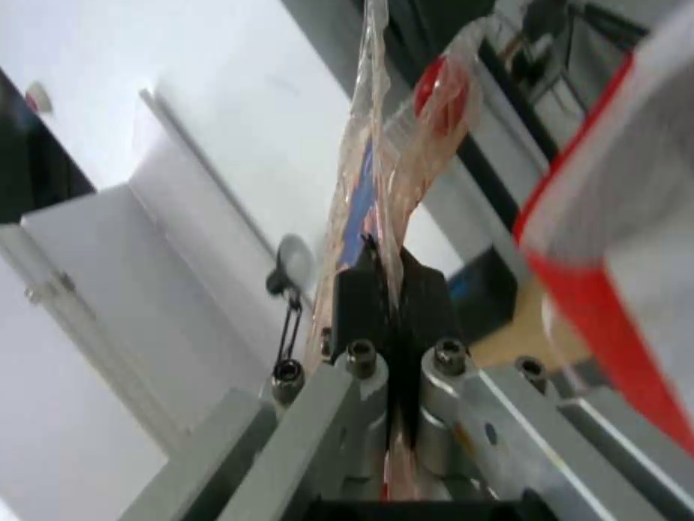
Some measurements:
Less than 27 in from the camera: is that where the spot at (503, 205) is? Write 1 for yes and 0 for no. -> 0
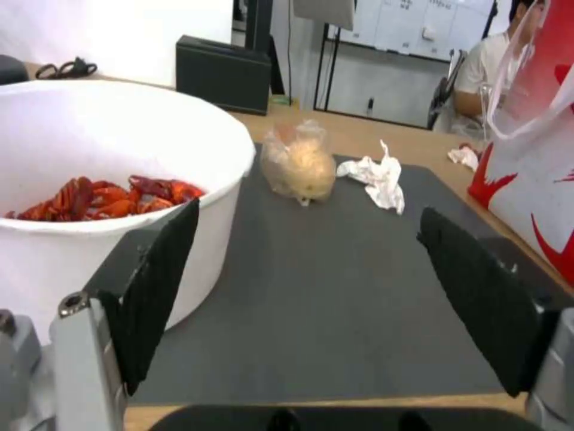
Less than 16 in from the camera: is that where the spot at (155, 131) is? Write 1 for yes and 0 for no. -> 1
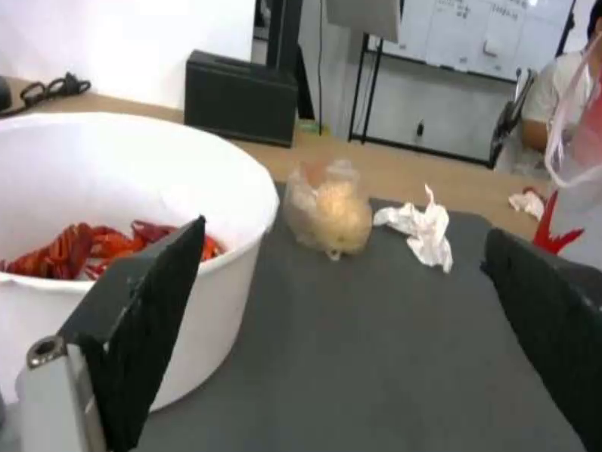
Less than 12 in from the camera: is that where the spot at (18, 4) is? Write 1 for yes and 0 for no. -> 0
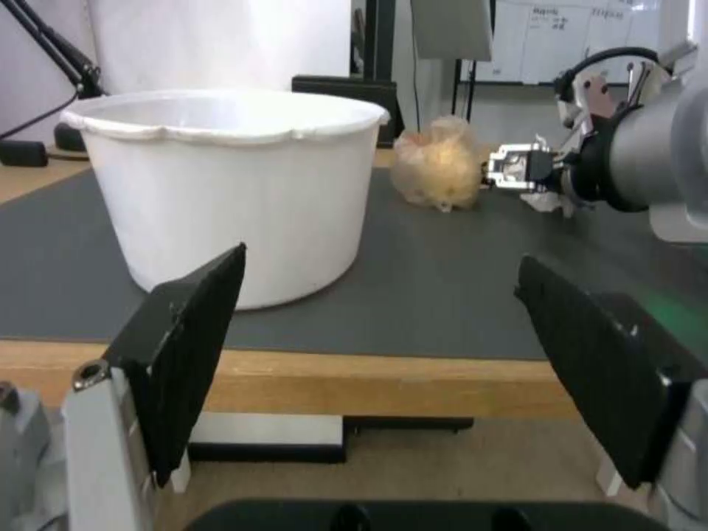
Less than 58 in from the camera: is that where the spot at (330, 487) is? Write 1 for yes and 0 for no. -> 1
